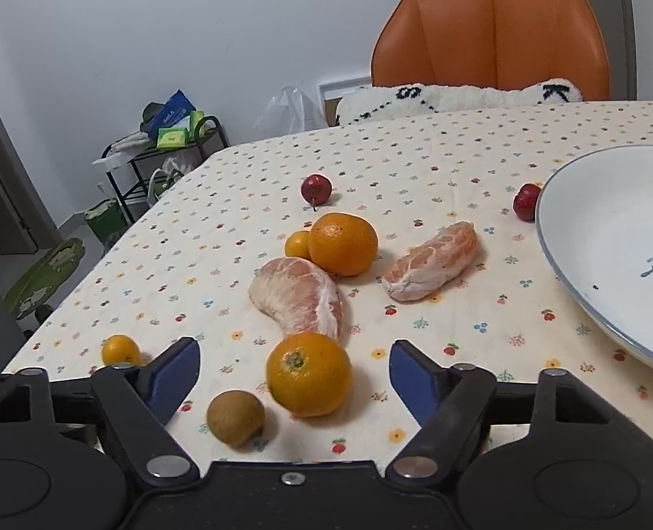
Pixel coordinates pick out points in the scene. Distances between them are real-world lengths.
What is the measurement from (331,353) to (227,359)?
3.22 inches

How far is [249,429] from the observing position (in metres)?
0.179

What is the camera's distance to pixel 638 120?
0.345 m

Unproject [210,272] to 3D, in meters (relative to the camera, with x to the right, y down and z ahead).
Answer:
(-0.088, 0.006, 0.314)

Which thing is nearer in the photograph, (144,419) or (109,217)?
(144,419)

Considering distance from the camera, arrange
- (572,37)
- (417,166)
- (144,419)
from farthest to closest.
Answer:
(572,37)
(417,166)
(144,419)

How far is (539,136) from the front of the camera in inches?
14.41

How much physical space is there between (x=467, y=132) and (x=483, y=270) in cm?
22.6

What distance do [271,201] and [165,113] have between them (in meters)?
1.641

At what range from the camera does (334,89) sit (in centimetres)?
164.4

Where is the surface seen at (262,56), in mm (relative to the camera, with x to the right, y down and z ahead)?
(-266, -894, 1639)

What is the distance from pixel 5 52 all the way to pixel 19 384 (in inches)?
113.49

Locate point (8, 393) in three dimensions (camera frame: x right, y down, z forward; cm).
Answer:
(-6.7, 2.9, 6.8)

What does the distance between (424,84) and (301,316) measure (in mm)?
698

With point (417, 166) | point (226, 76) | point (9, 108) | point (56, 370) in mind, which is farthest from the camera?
point (9, 108)

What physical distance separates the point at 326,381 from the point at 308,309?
0.197 feet

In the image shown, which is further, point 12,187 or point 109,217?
point 12,187

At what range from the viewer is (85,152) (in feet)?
7.062

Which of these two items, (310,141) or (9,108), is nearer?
(310,141)

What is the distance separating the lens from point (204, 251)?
1.125ft

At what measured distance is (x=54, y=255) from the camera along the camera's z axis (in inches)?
88.73

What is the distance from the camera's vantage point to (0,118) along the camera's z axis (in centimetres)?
189.5

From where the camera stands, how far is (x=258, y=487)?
0.178 ft
